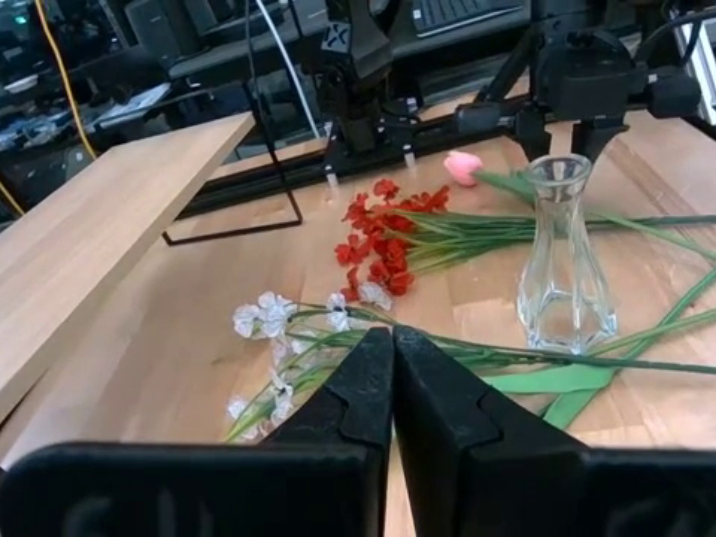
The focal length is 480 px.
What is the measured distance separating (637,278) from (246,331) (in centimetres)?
31.6

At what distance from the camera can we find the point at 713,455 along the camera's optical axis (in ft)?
0.119

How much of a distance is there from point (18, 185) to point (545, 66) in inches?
91.84

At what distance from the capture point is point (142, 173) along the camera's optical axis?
1.467 ft

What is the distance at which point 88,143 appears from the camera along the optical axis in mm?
1830

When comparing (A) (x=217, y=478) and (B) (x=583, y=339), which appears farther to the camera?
(B) (x=583, y=339)

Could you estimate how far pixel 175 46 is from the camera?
101.5 cm

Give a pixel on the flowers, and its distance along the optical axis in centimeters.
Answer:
(379,246), 45.8 centimeters

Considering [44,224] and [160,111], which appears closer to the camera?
[44,224]

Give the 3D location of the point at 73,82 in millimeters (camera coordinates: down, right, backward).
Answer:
(-845, -1296, -2134)

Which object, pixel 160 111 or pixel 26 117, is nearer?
pixel 160 111

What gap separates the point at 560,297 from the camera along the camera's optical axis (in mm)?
325

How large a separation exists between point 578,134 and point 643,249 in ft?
0.392

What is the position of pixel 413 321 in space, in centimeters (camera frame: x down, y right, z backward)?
(4.4, 4.6, -40.4)

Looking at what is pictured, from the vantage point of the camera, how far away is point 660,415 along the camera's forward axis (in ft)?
0.931

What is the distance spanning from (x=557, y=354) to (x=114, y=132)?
75.47 inches

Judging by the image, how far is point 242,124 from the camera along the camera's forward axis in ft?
1.610

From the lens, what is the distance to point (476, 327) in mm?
378
